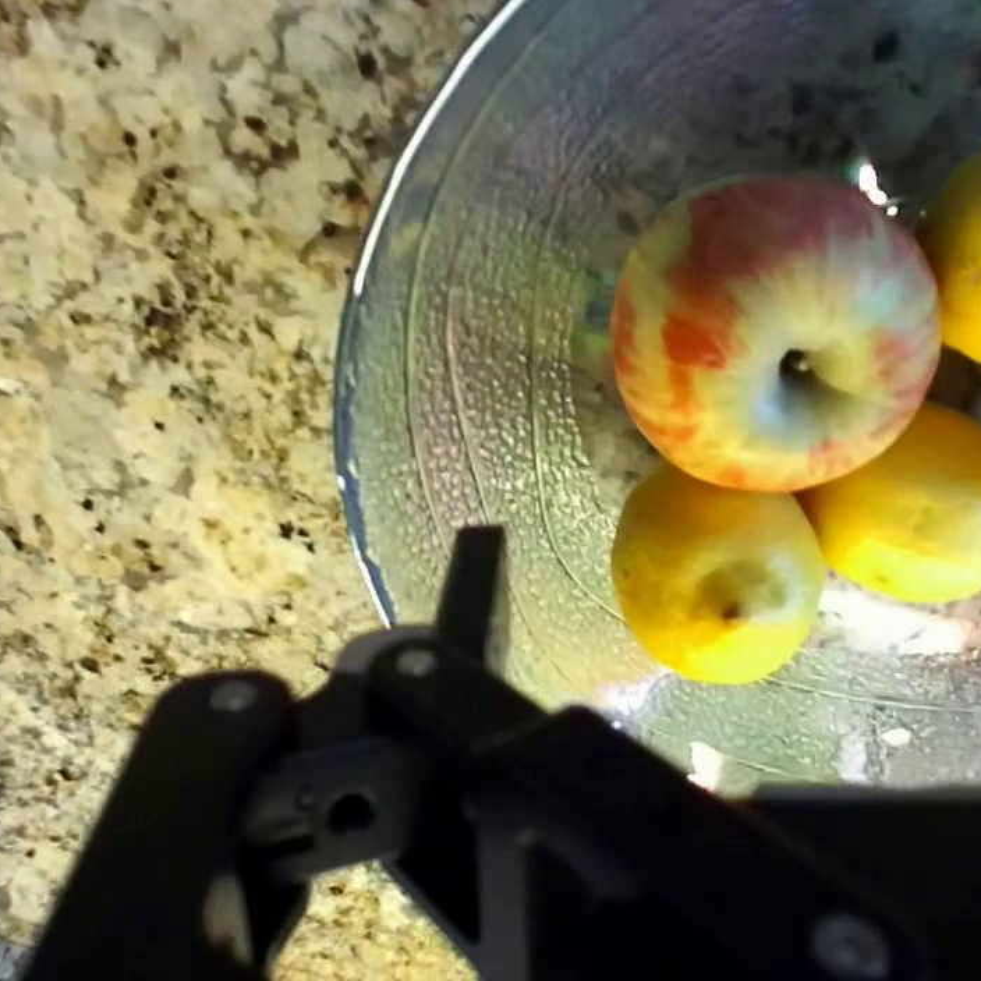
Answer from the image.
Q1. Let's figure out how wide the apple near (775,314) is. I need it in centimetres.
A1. 7.9 cm.

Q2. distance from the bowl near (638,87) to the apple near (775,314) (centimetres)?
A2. 7.3 cm.

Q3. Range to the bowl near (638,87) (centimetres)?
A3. 25.9 cm.

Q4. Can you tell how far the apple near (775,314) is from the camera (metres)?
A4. 0.233 m.

